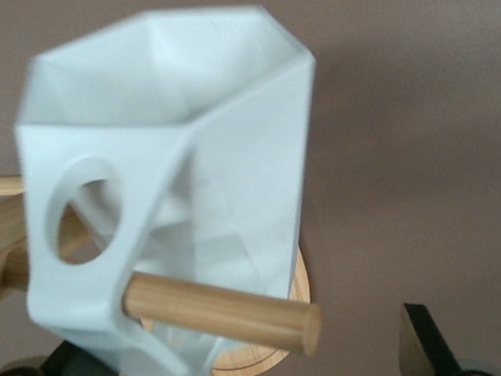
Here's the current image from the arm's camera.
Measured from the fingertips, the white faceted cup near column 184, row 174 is 8.0 centimeters away.
